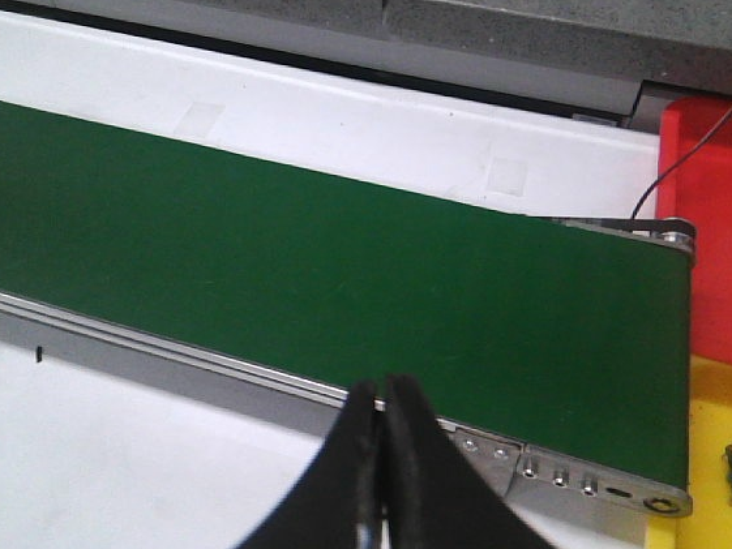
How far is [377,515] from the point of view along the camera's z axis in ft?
0.29

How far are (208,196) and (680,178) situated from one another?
1.226 ft

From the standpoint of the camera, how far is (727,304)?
0.45 m

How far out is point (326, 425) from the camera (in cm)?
39.9

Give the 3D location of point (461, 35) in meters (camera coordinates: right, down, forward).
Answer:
(0.080, -0.199, 0.531)

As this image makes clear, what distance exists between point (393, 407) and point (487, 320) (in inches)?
10.44

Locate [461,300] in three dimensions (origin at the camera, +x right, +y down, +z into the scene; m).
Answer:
(0.055, 0.015, 0.367)

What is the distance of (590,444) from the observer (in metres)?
0.32

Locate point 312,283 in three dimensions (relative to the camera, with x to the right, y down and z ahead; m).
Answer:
(-0.031, 0.005, 0.377)

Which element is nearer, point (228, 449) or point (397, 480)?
point (397, 480)

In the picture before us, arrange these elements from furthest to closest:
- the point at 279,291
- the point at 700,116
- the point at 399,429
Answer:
the point at 700,116
the point at 279,291
the point at 399,429

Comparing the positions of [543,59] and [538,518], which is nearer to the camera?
[538,518]

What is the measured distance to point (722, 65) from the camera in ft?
1.58

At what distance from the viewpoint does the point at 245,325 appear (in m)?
0.36

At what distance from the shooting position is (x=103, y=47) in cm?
65.1

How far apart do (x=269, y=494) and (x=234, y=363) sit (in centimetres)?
8.4

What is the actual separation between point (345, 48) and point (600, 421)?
414 millimetres

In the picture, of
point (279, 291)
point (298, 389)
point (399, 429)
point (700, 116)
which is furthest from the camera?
point (700, 116)

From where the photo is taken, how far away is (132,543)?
0.36m

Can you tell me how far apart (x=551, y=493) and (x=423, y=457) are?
12.51 inches

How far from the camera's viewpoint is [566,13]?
500 mm

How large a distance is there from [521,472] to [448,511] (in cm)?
26.6
